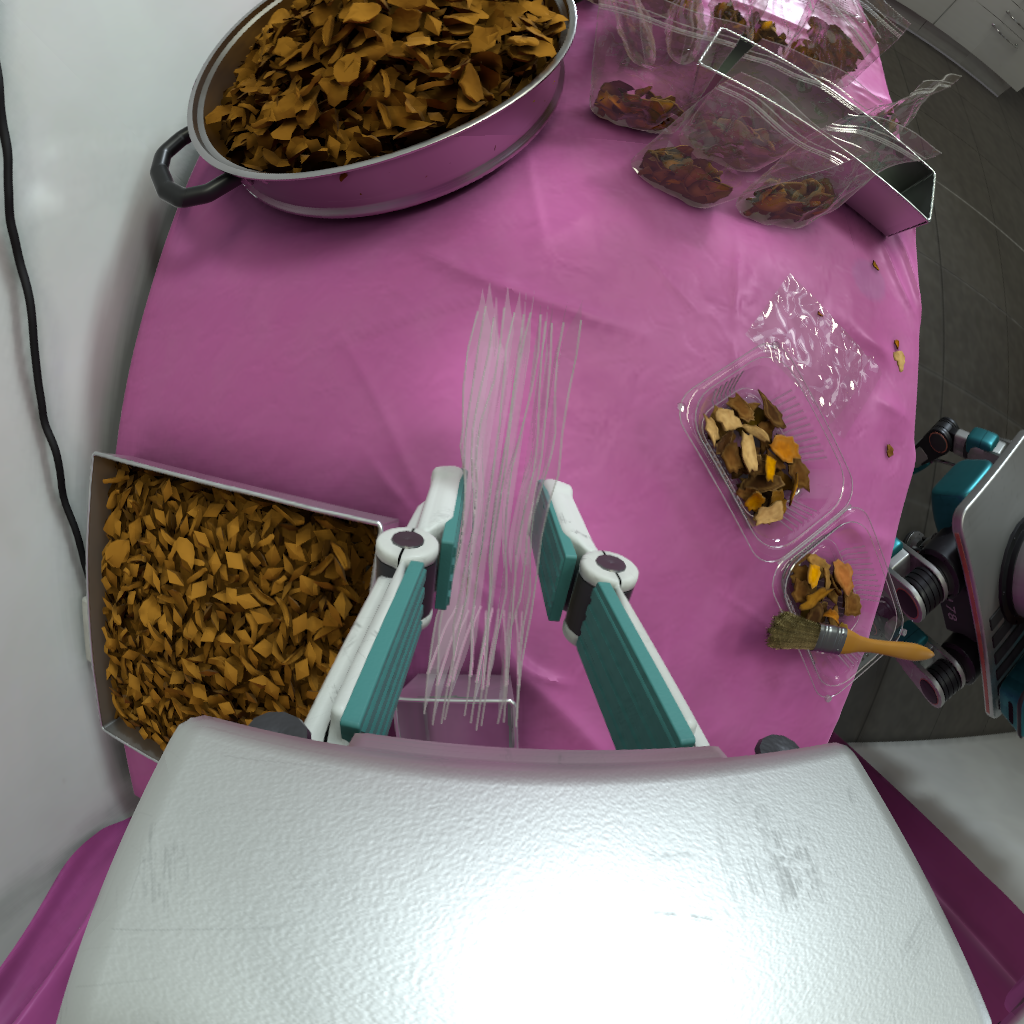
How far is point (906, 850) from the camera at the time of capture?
36 mm

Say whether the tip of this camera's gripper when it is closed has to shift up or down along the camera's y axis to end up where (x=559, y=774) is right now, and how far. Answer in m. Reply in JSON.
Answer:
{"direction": "down", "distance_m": 0.026}

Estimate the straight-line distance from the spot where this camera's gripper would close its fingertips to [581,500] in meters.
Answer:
0.160

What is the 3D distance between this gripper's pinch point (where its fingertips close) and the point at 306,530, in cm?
17.9

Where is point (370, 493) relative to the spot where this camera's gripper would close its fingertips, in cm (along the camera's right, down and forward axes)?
(-9.5, -1.7, 15.6)

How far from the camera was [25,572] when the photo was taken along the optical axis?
255 millimetres

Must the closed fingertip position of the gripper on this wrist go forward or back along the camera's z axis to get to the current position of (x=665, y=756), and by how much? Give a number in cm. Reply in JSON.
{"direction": "back", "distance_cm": 11.3}

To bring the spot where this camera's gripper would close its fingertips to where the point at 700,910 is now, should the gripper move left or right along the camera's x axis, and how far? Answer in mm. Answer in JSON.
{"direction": "right", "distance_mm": 23}

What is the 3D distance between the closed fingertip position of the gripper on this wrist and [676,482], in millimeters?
191

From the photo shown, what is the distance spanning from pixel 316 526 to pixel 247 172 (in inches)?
10.06

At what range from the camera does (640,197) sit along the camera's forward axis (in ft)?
0.989

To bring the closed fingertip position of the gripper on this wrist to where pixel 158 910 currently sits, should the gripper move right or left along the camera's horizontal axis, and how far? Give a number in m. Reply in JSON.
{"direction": "left", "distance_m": 0.027}

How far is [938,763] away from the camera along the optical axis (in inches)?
36.58

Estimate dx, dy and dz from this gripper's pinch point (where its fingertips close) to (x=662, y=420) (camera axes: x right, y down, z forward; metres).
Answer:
(0.108, -0.067, 0.144)

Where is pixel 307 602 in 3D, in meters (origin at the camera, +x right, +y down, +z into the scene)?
(-0.138, 0.061, 0.299)

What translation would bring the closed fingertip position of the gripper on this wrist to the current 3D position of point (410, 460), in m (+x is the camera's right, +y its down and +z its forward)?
(-0.066, -0.039, 0.152)

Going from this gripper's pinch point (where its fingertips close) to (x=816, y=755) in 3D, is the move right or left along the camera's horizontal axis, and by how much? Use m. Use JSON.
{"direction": "right", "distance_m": 0.048}

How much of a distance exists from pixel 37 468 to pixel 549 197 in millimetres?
469

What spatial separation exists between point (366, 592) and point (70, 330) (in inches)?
13.61

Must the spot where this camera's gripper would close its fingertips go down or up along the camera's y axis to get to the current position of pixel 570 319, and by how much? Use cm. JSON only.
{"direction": "up", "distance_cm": 13.6}
